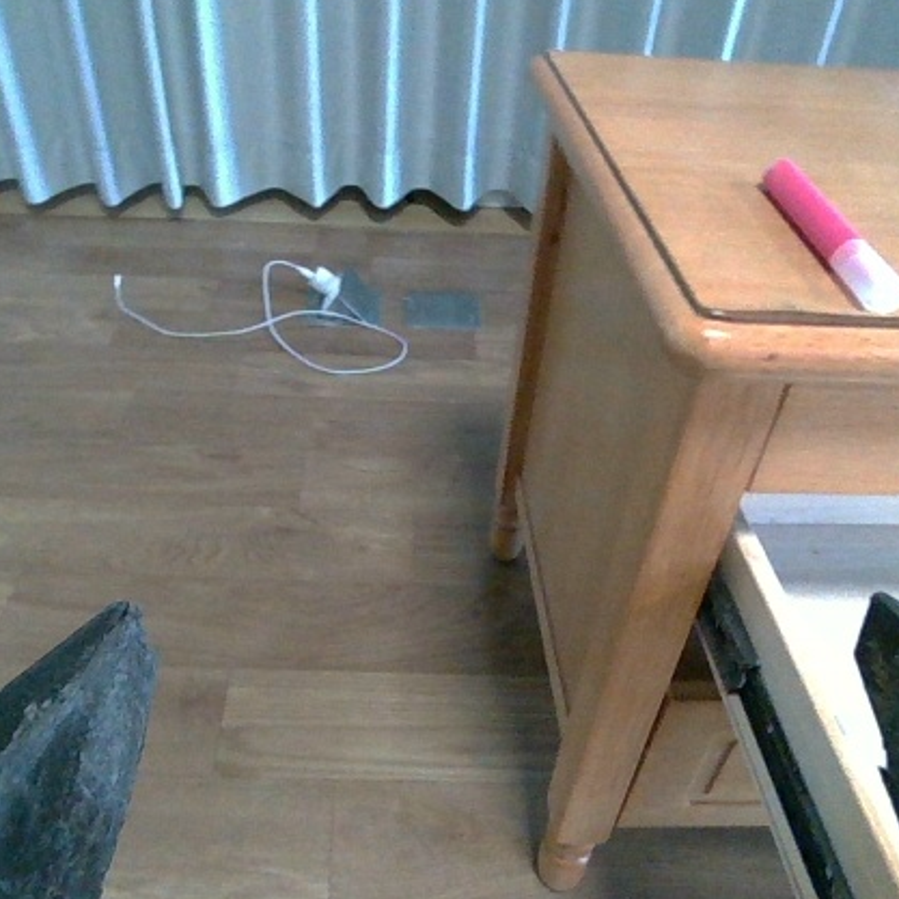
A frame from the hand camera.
<question>What lateral offset do the fingertips have to make up to be aligned with the pink marker?
(1) 17 cm left
(2) 17 cm right</question>
<answer>2</answer>
<question>What distance is the pink marker from the camera at?
(1) 10 cm
(2) 22 cm
(3) 33 cm
(4) 15 cm</question>
<answer>3</answer>
